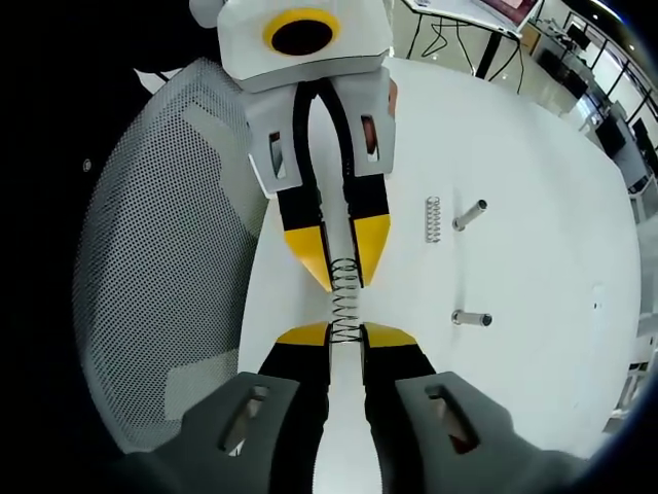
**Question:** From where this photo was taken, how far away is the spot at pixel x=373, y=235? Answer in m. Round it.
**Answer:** Roughly 0.12 metres

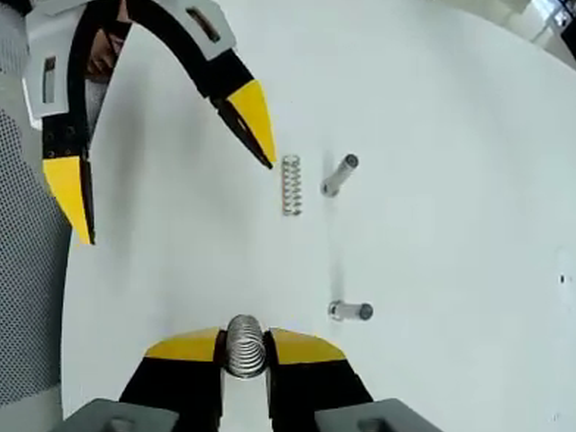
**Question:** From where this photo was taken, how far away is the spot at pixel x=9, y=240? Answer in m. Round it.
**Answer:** Roughly 0.18 metres

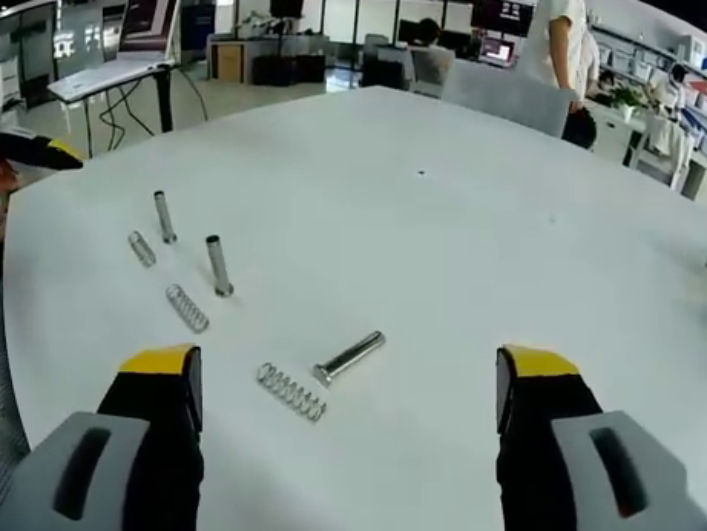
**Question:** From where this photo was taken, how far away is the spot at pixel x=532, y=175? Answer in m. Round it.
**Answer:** Roughly 0.60 metres

